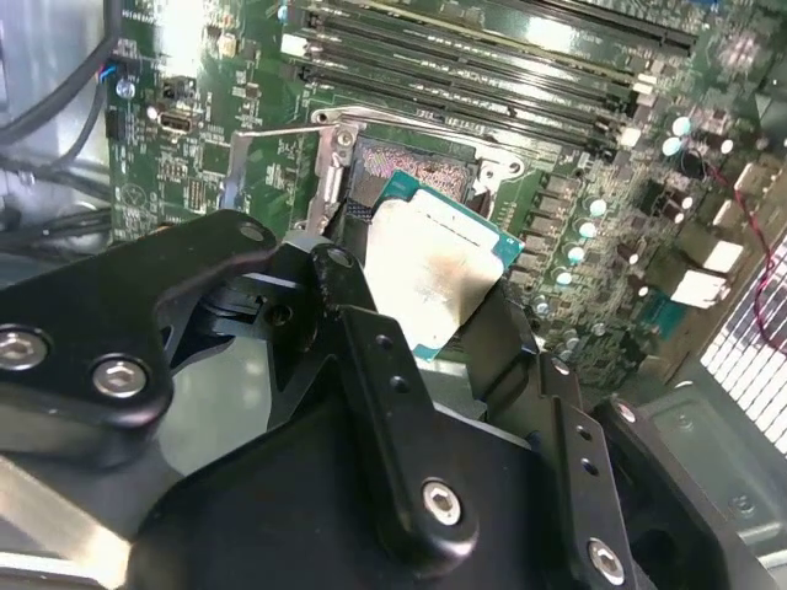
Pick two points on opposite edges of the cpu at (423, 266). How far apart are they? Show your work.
Physical size ≈ 4.3 cm
Edges: (368, 228), (479, 305)
Apparent size = √((479 − 368)² + (305 − 228)²) = 135 px
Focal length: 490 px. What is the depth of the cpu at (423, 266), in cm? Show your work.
Depth = focal length × physical size / apparent size = 490 × 4.3 / 135 = 15.6 cm
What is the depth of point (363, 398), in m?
0.077
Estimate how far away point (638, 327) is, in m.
0.282
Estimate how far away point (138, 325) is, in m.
0.072
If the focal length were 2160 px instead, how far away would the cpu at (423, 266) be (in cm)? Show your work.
Depth = focal length × physical size / apparent size = 2160 × 4.3 / 135 = 68.8 cm
